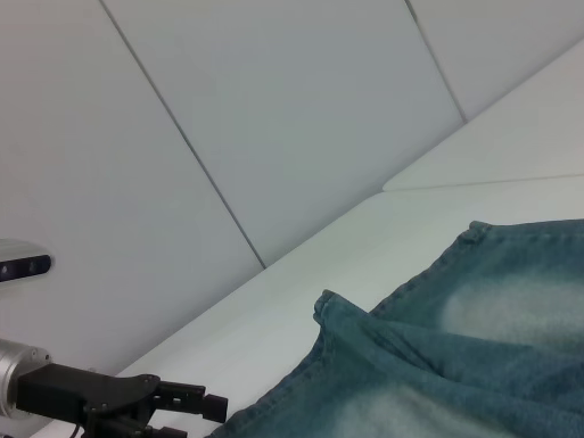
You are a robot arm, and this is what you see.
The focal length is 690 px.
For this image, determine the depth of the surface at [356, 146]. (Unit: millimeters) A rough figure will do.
1001mm

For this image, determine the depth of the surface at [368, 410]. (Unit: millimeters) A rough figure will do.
468mm

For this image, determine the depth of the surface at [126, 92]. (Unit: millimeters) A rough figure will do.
877mm

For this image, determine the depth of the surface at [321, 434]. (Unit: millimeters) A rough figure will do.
474mm

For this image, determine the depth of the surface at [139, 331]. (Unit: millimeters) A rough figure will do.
900mm

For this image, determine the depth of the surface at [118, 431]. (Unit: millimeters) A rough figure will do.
496mm

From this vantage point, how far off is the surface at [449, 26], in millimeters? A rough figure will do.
1045mm

